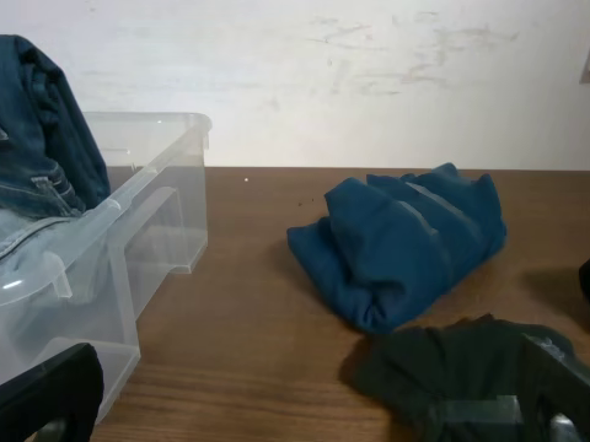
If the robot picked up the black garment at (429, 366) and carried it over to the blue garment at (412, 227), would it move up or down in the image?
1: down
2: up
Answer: 2
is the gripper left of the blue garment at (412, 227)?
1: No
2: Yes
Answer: 2
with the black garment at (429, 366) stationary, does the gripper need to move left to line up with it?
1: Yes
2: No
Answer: 2
